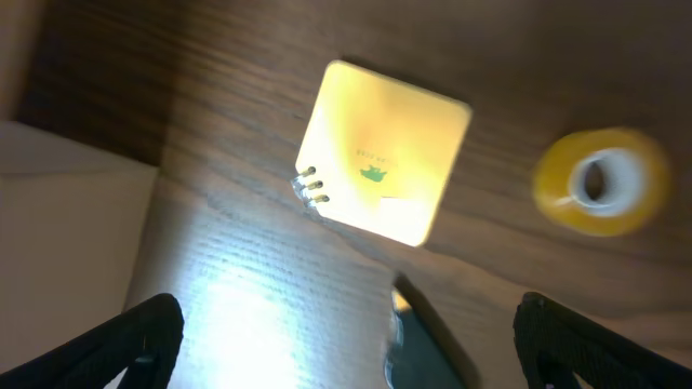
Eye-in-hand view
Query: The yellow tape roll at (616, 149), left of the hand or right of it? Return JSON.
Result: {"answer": "right"}
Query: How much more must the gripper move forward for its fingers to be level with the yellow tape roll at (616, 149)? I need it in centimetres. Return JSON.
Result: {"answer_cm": 9.7}
